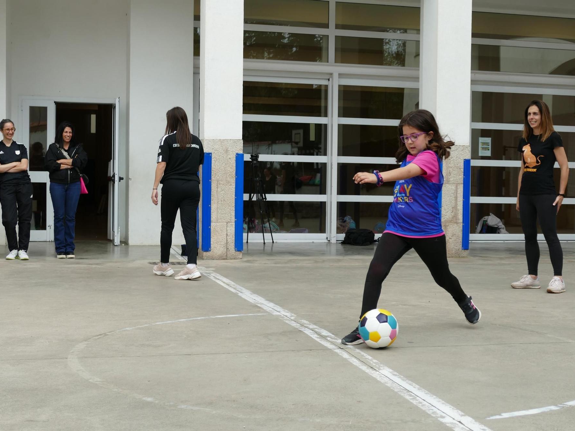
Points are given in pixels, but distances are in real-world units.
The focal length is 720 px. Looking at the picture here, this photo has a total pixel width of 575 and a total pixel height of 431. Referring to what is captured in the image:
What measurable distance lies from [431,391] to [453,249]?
23.5 ft

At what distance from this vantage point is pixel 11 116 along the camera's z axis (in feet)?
39.5

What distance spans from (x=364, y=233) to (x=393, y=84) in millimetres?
3020

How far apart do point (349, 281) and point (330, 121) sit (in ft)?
19.3

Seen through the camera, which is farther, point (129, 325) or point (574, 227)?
point (574, 227)

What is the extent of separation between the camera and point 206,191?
32.7ft

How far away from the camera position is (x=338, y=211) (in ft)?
44.8

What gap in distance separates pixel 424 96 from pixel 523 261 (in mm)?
2895

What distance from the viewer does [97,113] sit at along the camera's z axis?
76.4ft

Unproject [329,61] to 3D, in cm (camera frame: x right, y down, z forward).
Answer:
(79, -286, 1337)

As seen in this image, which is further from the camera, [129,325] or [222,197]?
[222,197]

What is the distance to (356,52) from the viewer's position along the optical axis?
13.5 metres

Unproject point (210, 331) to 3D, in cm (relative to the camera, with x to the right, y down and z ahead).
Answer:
(-57, 85, 530)

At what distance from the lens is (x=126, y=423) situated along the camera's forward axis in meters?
3.29

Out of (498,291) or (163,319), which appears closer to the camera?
(163,319)

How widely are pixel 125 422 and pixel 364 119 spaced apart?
10947 millimetres

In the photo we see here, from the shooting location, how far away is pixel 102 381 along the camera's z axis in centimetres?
398

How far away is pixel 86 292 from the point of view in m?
7.13

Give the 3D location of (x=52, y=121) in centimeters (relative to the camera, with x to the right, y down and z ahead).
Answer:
(-396, -160, 1223)

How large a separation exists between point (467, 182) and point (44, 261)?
6.15 metres

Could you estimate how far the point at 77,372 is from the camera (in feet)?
13.6

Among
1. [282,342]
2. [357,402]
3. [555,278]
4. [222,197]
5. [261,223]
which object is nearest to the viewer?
[357,402]

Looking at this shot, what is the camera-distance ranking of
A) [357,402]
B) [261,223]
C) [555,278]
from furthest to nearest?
[261,223], [555,278], [357,402]
